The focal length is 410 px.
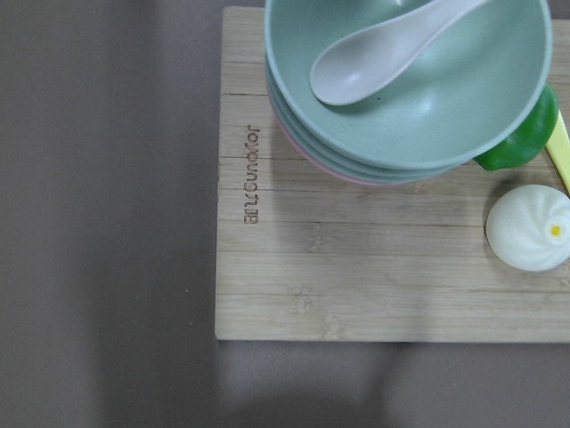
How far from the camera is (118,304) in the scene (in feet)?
1.011

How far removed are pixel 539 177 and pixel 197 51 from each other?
0.268 metres

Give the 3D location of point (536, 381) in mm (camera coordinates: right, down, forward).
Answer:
(192, 129, 314)

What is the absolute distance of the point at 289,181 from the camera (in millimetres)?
295

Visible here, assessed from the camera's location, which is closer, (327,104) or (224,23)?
(327,104)

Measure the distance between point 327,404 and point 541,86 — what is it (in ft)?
0.828

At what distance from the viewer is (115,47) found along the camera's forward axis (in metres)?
0.305

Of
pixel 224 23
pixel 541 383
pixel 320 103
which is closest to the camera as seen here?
pixel 320 103

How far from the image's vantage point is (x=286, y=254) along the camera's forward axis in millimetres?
296

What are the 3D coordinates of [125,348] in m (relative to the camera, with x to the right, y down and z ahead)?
(-0.121, 0.102, 0.309)

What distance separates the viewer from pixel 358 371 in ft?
1.022

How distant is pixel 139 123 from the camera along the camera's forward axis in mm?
306

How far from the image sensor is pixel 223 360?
1.017 feet

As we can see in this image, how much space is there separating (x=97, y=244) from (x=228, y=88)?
15.1 centimetres

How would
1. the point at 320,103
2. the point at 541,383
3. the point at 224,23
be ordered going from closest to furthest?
the point at 320,103, the point at 224,23, the point at 541,383

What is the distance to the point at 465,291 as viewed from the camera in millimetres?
300

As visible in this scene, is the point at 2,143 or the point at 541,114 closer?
the point at 541,114

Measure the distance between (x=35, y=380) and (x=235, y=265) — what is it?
0.579 ft

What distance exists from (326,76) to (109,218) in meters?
0.190

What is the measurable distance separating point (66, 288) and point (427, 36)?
0.296 metres

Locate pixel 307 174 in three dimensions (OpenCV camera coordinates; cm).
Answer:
(1.5, -2.7, 29.5)

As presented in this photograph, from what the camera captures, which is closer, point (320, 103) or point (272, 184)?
point (320, 103)

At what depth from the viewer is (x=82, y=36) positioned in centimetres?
30.5
